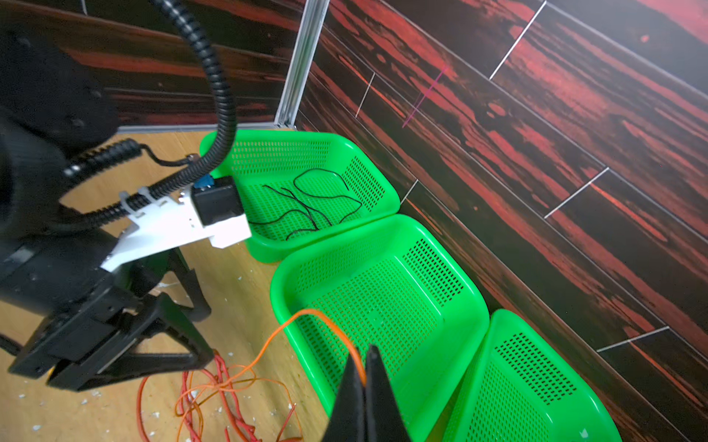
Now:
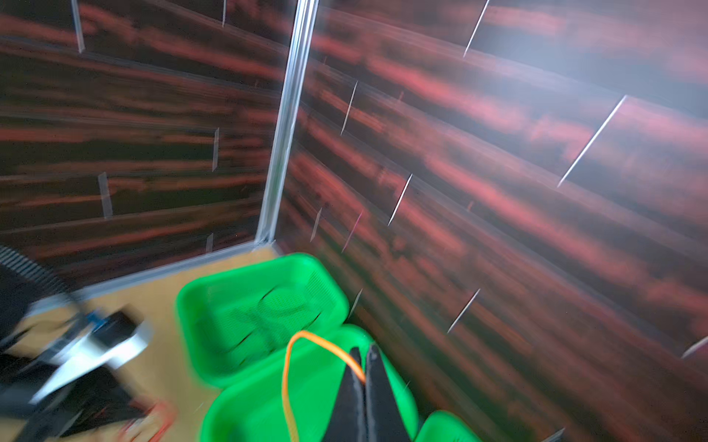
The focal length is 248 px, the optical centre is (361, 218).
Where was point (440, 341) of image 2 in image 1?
[524, 233]
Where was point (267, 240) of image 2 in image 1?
[287, 124]
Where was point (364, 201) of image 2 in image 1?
[453, 52]
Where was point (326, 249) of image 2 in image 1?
[376, 129]
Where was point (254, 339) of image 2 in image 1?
[293, 218]
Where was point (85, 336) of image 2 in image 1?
moved
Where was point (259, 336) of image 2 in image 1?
[298, 216]
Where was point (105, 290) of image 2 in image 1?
hidden
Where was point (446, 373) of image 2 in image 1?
[520, 269]
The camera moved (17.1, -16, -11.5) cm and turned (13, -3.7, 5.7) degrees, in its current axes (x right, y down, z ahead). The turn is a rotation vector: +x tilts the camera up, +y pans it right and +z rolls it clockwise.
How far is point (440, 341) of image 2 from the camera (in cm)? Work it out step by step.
Match in image 1: (524, 233)
Lens distortion: small
Corrected for the turn = (524, 233) rotated by (-13, 3.7, -5.7) degrees = (558, 274)
Shift in x = 558 - 440 = 118 px
Pixels from centre = 558 - 361 = 197 px
Depth = (focal length * move right - pixels from centre * move ahead) / shift = (248 * 17.1 - 197 * (-11.5)) / 118 = (4240.8 - (-2265.5)) / 118 = 6506.3 / 118 = 55.1 cm
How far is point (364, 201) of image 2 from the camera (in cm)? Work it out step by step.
Match in image 1: (453, 52)
Lens distortion: small, but non-square pixels can throw off triangulation
Depth by eye ~ 62.7 cm
